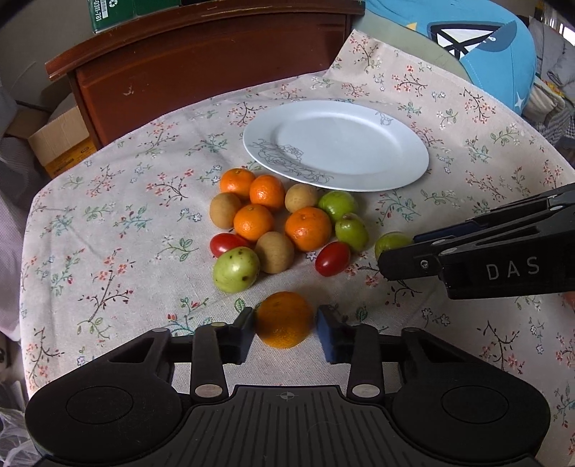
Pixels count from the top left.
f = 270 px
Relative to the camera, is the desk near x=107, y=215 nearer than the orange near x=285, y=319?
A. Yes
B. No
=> B.
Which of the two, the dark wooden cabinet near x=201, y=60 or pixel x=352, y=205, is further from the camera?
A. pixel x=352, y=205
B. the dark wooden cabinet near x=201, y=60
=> B.
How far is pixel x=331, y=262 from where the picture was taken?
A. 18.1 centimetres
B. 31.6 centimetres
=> A.
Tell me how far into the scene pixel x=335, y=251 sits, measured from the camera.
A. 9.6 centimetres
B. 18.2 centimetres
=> B.
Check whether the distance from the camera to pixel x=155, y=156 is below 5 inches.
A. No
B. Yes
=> A.
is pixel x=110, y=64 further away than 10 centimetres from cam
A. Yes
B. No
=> A.
